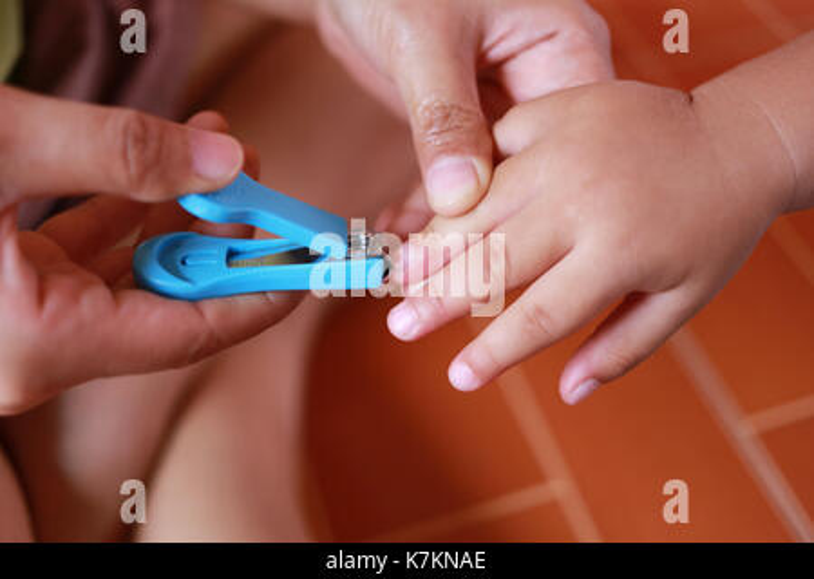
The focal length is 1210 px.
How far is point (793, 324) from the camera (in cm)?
42.8
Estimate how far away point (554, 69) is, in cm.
33.4
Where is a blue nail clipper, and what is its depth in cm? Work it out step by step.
Location: (259, 259)
Endpoints: (136, 252), (378, 250)
Span in the image = sqrt((378 - 136)^2 + (252 - 250)^2) = 242 px
Real span: about 5.9 cm
Distance = focal length * real span / span in the image = 1210 * 5.9 / 242 = 29.5 cm
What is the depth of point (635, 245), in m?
0.288
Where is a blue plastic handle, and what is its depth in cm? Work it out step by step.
Location: (223, 279)
Endpoints: (134, 263), (384, 274)
Span in the image = sqrt((384 - 134)^2 + (274 - 263)^2) = 250 px
Real span: about 6.1 cm
Distance = focal length * real span / span in the image = 1210 * 6.1 / 250 = 29.5 cm
